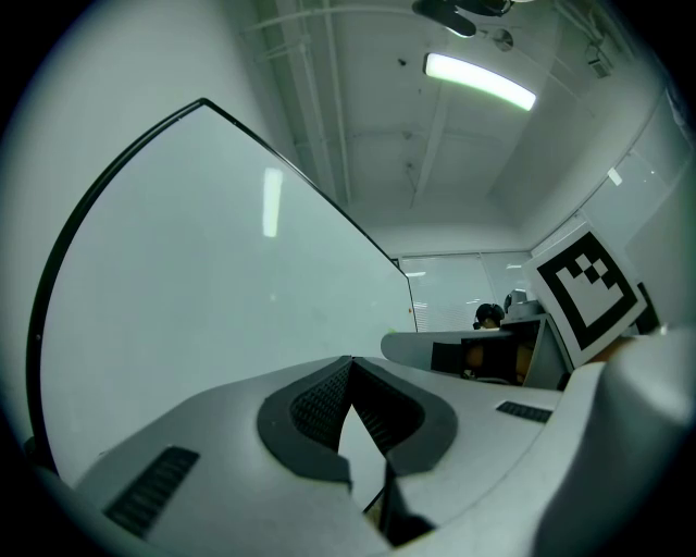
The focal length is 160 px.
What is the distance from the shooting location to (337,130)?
5.152ft

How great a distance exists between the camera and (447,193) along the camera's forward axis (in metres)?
2.588

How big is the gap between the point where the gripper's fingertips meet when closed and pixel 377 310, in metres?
0.453

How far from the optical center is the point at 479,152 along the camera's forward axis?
69.61 inches

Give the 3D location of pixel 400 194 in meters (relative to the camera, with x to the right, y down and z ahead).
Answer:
(0.909, -1.470, 2.676)

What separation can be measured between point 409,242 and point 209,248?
8.100ft

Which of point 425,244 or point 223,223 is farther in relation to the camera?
point 425,244

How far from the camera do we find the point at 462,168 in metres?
2.071

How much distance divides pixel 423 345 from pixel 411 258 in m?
2.346

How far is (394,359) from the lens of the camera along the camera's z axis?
0.128 meters

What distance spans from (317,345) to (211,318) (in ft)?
0.597

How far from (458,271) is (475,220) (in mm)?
1110

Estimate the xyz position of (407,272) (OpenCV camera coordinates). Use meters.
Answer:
(0.801, -0.057, 2.211)

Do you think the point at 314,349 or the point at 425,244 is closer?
the point at 314,349

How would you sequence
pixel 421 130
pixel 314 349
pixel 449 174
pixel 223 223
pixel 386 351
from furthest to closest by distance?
pixel 449 174
pixel 421 130
pixel 314 349
pixel 223 223
pixel 386 351

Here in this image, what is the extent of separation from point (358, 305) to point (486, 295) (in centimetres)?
245.4

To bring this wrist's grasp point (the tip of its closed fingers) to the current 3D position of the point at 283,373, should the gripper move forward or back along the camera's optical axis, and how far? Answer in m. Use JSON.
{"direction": "back", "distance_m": 0.032}

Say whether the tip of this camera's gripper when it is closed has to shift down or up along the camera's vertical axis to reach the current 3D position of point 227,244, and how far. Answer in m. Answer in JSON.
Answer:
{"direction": "up", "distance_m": 0.099}

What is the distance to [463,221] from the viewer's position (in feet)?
7.770

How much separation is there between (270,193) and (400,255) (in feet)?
7.179

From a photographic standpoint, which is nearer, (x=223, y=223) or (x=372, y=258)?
(x=223, y=223)

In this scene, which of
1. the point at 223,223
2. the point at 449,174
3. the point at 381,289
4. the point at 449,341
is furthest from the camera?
the point at 449,174

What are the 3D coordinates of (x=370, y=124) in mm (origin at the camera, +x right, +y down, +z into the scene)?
(253, -1872, 1583)

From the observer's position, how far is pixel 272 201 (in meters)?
0.281

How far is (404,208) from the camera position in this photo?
8.431 ft

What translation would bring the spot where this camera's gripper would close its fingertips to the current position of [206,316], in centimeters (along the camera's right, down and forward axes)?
(-17.6, -0.7, 4.4)

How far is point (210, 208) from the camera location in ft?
0.593
